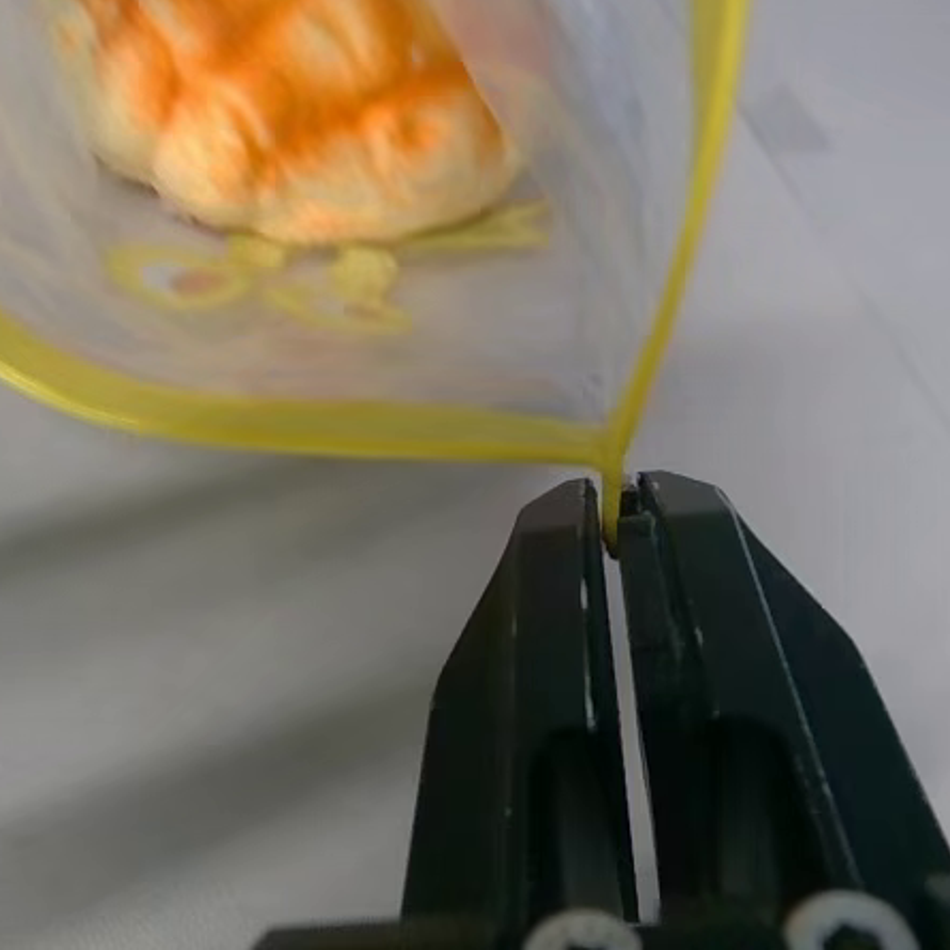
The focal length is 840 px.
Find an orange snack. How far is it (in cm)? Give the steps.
Location: (265, 73)
Edges: (71, 85), (472, 85)
Apparent size = 472 - 71 = 401 px
Actual size: about 6.7 cm
Distance = focal length * actual size / apparent size = 840 * 6.7 / 401 = 14.0 cm
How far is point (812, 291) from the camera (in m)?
0.199
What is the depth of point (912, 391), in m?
0.199
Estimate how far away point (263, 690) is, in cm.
10.6
